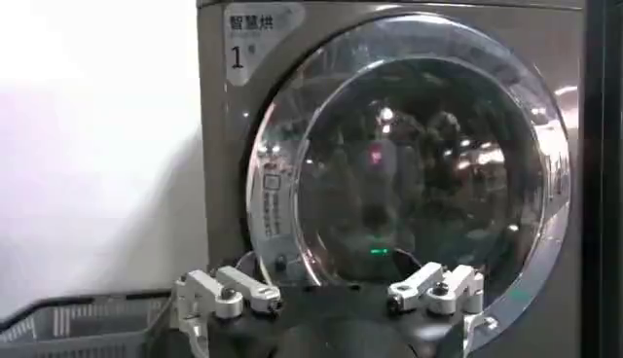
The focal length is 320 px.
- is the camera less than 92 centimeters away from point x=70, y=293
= no
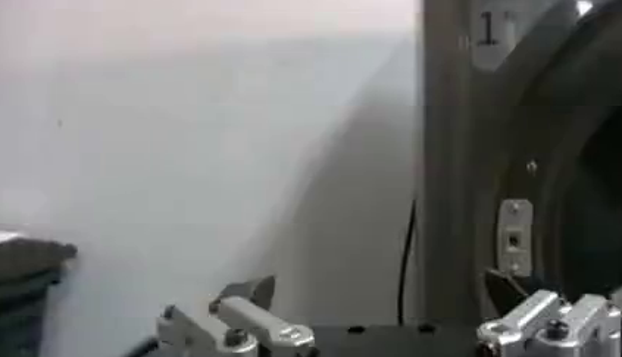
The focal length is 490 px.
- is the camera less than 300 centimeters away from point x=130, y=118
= yes
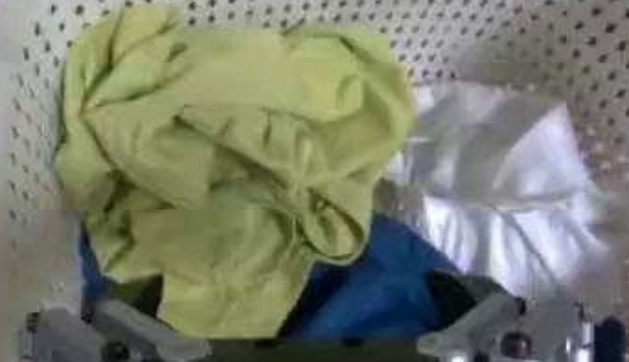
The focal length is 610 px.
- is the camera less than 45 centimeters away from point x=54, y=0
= yes
